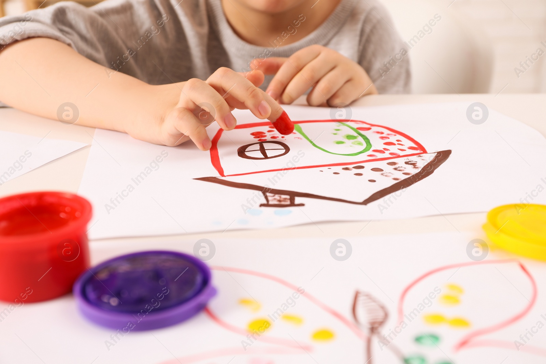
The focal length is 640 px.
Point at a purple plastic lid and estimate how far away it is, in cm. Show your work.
Position in the image: (144, 290)
Endpoints: (76, 298), (210, 282)
Apparent span = sqrt((210 - 76)^2 + (298 - 282)^2) = 135 px
Real span ≈ 6.2 cm
Depth = focal length * real span / apparent span = 640 * 6.2 / 135 = 29.4 cm
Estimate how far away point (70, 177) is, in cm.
39.9
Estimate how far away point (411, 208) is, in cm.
36.4
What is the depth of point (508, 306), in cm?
29.6
